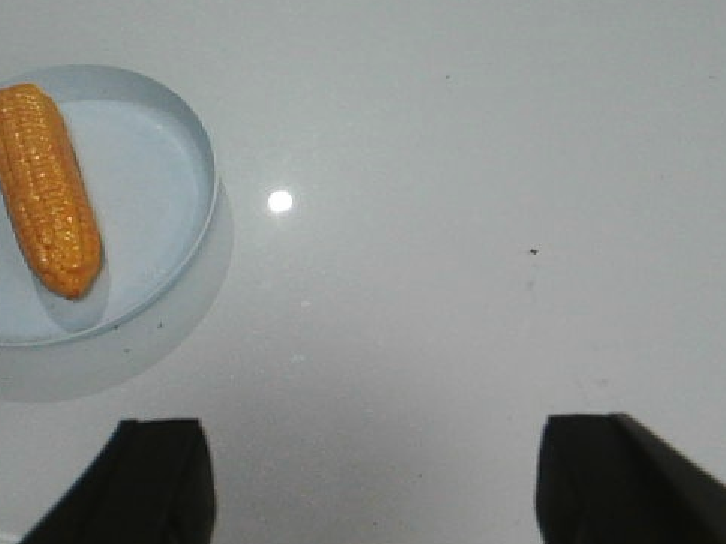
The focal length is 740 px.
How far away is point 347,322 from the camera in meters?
0.395

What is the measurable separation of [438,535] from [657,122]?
27.5cm

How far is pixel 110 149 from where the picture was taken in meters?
0.448

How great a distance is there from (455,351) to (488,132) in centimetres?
14.2

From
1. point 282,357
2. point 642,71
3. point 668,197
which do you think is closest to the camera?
point 282,357

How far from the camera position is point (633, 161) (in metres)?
0.436

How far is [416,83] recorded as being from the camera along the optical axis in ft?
1.527

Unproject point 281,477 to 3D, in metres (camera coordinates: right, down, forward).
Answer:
(-0.040, 0.100, 0.361)

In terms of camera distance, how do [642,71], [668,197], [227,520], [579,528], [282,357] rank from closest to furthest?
[579,528], [227,520], [282,357], [668,197], [642,71]

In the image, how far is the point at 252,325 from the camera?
0.396 meters

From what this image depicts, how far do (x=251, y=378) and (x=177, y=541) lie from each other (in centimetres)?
29.3

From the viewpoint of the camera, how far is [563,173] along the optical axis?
1.420 feet

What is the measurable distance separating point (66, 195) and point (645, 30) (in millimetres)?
367

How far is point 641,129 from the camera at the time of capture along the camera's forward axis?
445mm

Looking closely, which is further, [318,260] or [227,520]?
[318,260]

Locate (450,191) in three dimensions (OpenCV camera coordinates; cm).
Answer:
(5.1, -4.7, 42.9)

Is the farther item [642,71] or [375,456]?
[642,71]

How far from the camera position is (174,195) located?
1.418ft

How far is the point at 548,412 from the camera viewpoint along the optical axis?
1.215 feet

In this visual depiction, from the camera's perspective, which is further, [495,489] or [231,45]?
[231,45]

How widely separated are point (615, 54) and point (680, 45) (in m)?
0.041

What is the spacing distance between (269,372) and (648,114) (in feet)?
0.899

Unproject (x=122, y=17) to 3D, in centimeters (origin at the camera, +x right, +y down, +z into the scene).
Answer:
(-16.1, -17.1, 49.7)
